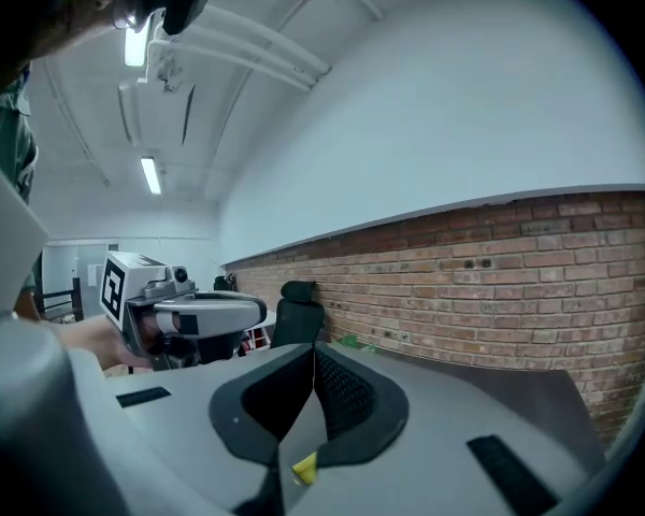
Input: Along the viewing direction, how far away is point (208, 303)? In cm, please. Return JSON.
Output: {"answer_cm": 12.6}
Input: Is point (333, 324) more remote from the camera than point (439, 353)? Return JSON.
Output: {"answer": true}
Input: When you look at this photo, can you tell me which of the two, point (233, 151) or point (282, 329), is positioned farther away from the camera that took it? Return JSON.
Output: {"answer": "point (233, 151)"}
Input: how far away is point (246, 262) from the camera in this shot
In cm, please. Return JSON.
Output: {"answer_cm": 232.5}
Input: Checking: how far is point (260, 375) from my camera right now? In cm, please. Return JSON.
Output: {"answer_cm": 6.1}
